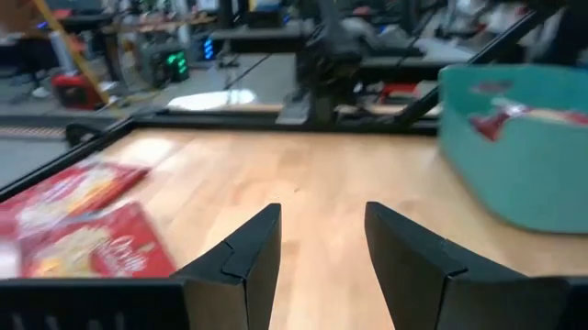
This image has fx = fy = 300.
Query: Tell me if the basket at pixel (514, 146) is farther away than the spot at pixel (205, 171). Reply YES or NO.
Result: NO
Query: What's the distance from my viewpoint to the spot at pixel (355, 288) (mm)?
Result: ~240 mm
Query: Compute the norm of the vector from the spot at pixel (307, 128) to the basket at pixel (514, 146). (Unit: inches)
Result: ~12.9 in
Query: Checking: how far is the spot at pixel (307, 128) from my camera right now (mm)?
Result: ~535 mm
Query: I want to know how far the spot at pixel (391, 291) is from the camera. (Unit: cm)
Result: ~8.4 cm
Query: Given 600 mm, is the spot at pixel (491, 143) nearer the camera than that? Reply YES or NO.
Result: YES
